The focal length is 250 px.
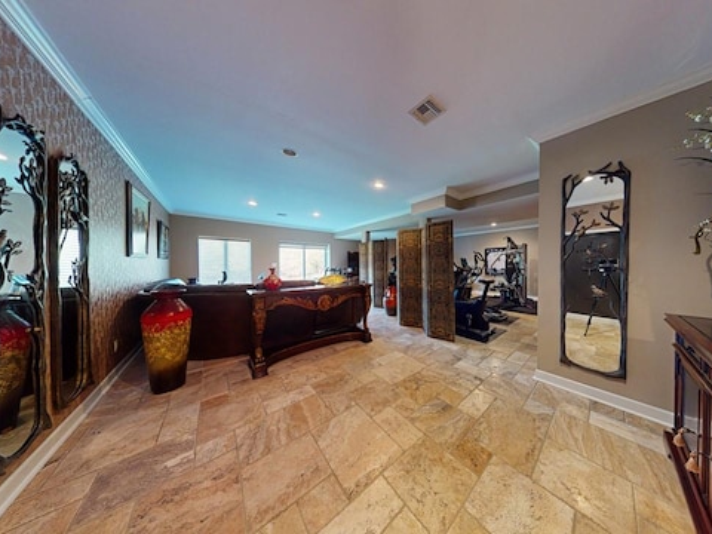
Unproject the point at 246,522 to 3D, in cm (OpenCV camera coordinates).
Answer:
(-46, 122, 131)

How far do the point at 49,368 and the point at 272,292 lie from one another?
1.48m

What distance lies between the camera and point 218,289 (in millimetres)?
3524

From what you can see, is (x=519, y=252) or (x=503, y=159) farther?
(x=519, y=252)

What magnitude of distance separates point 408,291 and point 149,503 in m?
3.80

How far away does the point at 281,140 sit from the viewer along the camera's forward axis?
271 cm

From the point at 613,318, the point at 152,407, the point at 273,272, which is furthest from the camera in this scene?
the point at 273,272

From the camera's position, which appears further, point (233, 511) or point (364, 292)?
point (364, 292)

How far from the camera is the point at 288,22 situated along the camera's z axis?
4.76 ft

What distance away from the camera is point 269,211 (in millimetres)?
6051

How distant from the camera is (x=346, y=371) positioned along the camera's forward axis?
9.13 feet

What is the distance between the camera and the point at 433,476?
1353 millimetres

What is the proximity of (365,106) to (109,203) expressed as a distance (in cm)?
276

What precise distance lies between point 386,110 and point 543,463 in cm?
276

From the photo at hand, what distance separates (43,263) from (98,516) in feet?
4.86

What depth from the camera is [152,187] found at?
4.74m

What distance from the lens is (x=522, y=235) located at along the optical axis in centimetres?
496

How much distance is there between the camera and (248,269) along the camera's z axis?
24.5 ft

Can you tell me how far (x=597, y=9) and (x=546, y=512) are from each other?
2.59m

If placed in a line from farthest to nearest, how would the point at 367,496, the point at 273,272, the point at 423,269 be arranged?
1. the point at 423,269
2. the point at 273,272
3. the point at 367,496

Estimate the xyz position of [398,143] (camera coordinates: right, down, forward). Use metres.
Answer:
(0.53, -1.29, 2.51)

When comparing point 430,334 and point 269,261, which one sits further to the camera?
point 269,261

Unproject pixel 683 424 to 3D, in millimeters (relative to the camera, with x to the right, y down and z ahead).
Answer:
(1908, 915, 1039)
